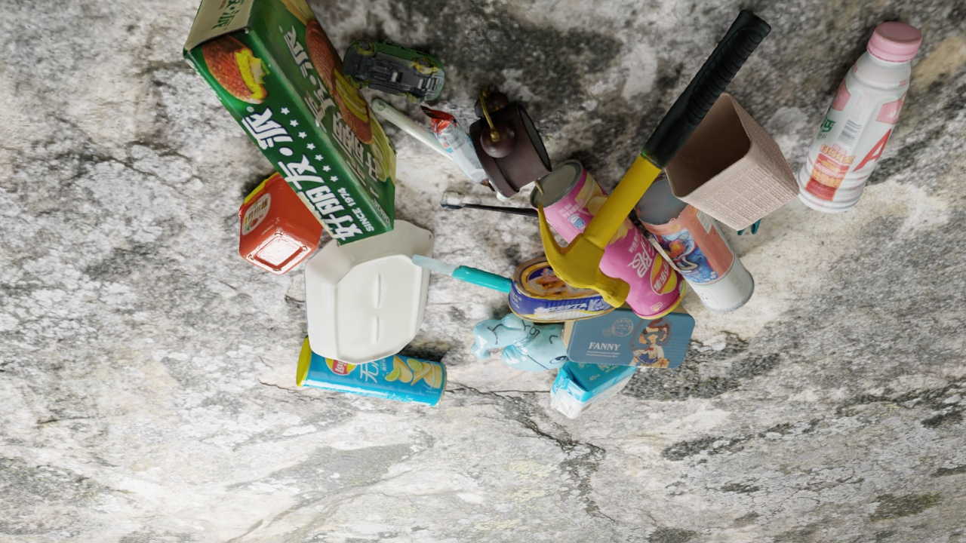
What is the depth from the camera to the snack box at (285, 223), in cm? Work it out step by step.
Edge pixels: (246, 196), (300, 263)
Physical size across the view ≈ 9.3 cm
Size in pixels = √((300 − 246)² + (263 − 196)²) = 86 px
Focal length ≈ 690 px
Distance from the camera = focal length × physical size / size in pixels = 690 × 9.3 / 86 = 74.6 cm
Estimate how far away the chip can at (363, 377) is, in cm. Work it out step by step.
Edge pixels: (298, 361), (444, 387)
Physical size across the view ≈ 21.8 cm
Size in pixels = √((444 − 298)² + (387 − 361)²) = 148 px
Distance from the camera = focal length × physical size / size in pixels = 690 × 21.8 / 148 = 101.6 cm
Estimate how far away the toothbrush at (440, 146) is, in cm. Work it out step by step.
Edge pixels: (372, 99), (492, 184)
Physical size across the view ≈ 15.3 cm
Size in pixels = √((492 − 372)² + (184 − 99)²) = 147 px
Distance from the camera = focal length × physical size / size in pixels = 690 × 15.3 / 147 = 71.8 cm
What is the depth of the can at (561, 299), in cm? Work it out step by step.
Edge pixels: (522, 263), (599, 315)
Physical size across the view ≈ 11.7 cm
Size in pixels = √((599 − 522)² + (315 − 263)²) = 93 px
Distance from the camera = focal length × physical size / size in pixels = 690 × 11.7 / 93 = 86.8 cm
